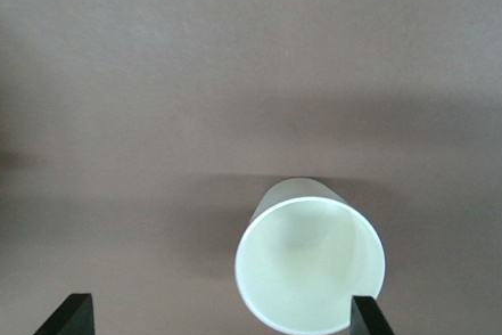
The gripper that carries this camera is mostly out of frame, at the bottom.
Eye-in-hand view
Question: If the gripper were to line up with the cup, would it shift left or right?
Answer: right

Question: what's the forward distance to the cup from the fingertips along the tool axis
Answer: 0.140 m

